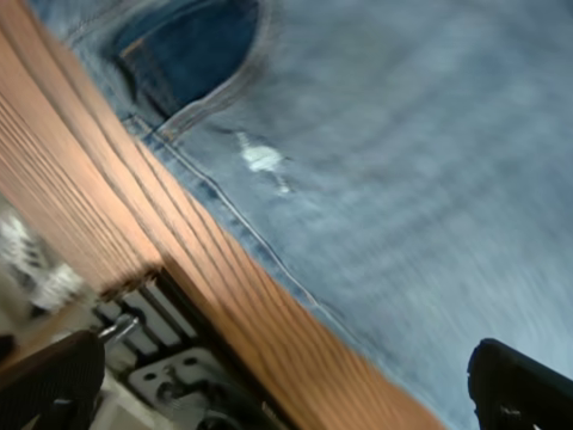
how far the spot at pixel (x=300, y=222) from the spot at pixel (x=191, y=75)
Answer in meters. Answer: 0.106
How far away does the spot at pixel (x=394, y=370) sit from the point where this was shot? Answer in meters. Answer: 0.306
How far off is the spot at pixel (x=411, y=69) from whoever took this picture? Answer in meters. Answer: 0.200
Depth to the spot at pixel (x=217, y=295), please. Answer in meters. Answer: 0.276
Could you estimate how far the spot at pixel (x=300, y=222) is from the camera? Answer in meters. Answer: 0.245
